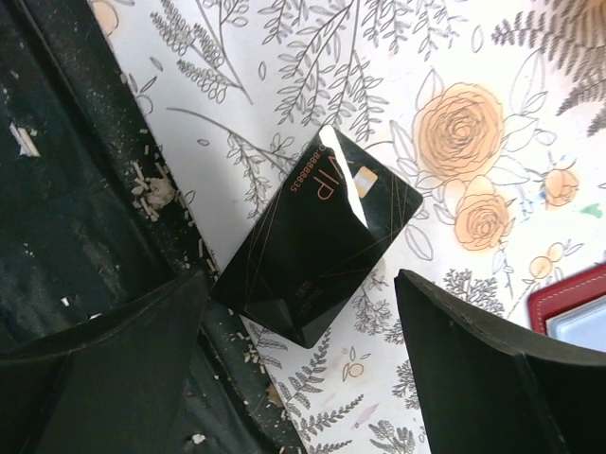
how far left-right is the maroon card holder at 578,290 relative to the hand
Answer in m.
Relative to the jaws, the side-to-side position of the maroon card holder at 578,290 is 0.137 m right.
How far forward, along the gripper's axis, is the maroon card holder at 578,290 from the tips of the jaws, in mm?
Moving straight along its axis, the tool tip reaches the level of the maroon card holder at 578,290 after 14 mm.
